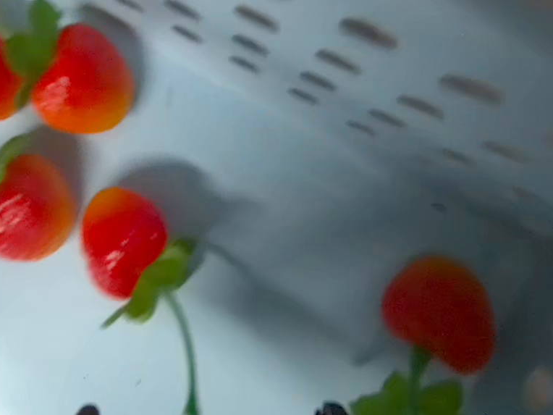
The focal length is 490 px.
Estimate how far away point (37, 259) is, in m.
0.129
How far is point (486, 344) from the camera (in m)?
0.121
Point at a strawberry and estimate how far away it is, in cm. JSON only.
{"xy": [438, 314], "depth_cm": 12.0}
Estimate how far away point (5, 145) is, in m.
0.127
